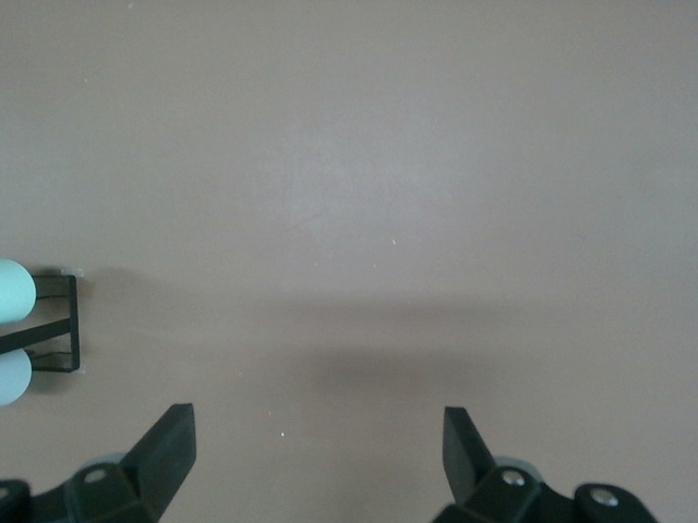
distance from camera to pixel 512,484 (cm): 10.1
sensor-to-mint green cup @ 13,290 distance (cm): 46.8
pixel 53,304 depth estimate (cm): 56.8
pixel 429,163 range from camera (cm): 53.3
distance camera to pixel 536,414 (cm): 55.2
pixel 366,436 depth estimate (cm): 56.6
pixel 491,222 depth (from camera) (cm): 53.5
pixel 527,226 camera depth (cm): 53.3
